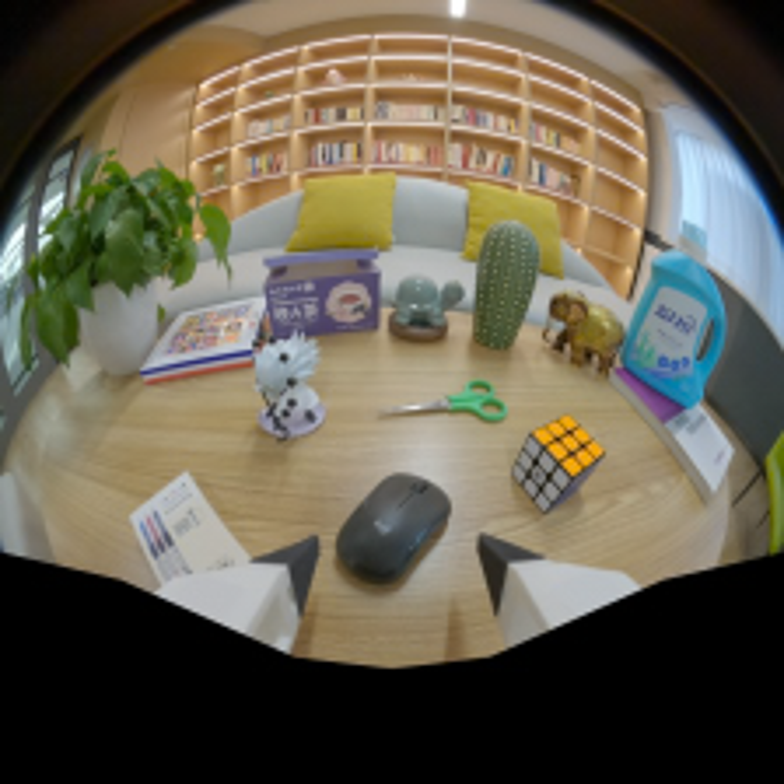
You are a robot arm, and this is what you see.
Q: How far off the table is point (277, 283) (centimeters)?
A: approx. 8.8 cm
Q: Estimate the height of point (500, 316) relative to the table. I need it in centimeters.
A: approx. 5.6 cm
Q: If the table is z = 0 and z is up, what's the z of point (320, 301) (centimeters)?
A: approx. 5.4 cm
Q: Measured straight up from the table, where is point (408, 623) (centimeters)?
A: approx. 0.0 cm
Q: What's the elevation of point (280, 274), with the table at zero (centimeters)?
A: approx. 9.6 cm
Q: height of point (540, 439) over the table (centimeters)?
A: approx. 5.4 cm
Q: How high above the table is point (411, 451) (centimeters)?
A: approx. 0.0 cm
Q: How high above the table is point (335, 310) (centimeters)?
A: approx. 3.8 cm
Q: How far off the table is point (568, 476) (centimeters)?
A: approx. 5.0 cm
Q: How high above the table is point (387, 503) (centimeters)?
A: approx. 3.2 cm
